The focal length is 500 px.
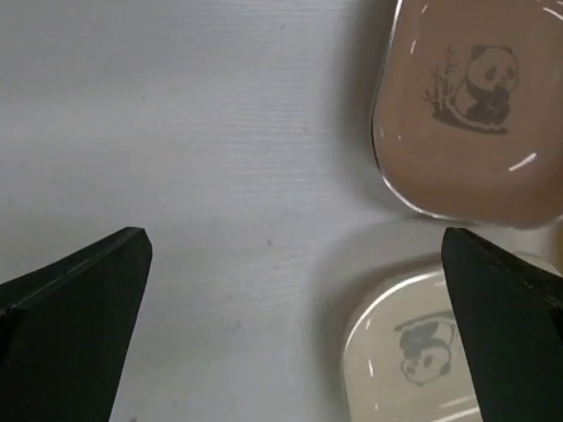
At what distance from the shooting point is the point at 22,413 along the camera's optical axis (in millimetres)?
91

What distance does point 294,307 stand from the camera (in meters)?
0.284

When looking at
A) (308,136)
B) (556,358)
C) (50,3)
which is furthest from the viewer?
(308,136)

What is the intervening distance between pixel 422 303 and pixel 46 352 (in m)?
0.241

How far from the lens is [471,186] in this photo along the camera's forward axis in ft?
0.901

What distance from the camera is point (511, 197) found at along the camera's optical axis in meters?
0.275

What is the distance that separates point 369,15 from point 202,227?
0.139 m

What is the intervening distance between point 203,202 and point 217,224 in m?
0.014

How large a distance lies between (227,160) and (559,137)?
190 millimetres

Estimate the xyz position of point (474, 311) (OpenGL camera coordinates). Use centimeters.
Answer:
(4.8, -2.5, -12.2)

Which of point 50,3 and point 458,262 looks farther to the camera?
point 50,3

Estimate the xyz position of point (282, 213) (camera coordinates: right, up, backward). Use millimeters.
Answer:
(1, -1, -267)

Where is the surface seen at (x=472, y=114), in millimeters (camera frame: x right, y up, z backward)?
(108, 54, -270)

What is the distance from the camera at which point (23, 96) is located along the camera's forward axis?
22.8 centimetres

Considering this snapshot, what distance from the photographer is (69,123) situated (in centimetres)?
23.5

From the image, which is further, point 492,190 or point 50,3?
point 492,190

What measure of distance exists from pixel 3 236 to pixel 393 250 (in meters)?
0.202

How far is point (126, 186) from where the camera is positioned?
24.8cm

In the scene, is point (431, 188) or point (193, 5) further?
point (431, 188)

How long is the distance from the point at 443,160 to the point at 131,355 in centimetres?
20.0

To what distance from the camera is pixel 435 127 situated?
268 millimetres

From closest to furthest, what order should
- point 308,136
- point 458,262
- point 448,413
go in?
1. point 458,262
2. point 308,136
3. point 448,413

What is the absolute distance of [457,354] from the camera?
0.315 meters
